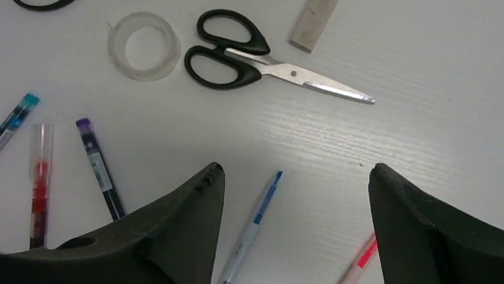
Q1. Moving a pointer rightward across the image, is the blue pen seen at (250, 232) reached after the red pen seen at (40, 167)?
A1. Yes

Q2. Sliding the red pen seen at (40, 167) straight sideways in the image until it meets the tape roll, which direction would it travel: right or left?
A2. Right

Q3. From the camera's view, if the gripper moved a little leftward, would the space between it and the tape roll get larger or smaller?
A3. Smaller

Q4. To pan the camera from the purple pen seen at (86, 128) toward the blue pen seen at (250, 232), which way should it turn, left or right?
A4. Right

